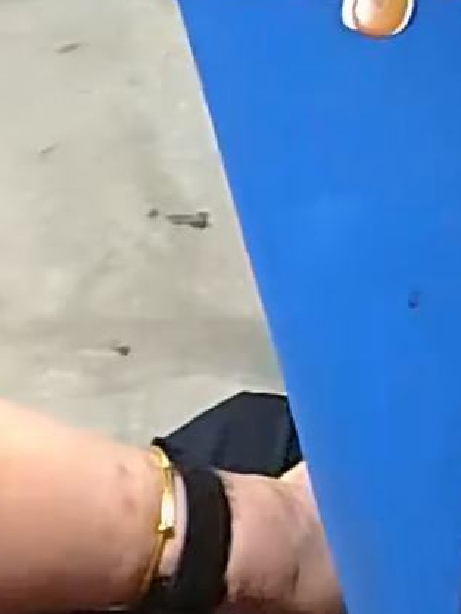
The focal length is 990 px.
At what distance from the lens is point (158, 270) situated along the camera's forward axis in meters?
1.31

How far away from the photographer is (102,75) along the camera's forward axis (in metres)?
1.54

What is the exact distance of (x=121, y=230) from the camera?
1340mm

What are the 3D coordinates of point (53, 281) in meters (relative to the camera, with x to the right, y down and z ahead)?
(-0.232, -0.035, 1.303)

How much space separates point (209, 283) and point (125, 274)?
0.387ft

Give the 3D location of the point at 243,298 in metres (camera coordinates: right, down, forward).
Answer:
(0.016, -0.013, 1.230)

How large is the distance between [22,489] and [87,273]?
956mm

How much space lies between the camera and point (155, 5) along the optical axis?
1.64m

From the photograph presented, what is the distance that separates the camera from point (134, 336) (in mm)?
1227

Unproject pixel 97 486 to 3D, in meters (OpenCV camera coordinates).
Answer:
(-0.050, 0.066, 0.382)

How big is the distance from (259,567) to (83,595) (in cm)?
7.4

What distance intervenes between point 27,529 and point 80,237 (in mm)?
1003

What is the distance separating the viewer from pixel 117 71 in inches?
60.61

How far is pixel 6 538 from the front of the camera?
35.9 centimetres

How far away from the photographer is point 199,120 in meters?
1.47

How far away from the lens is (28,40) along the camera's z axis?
158.8 centimetres
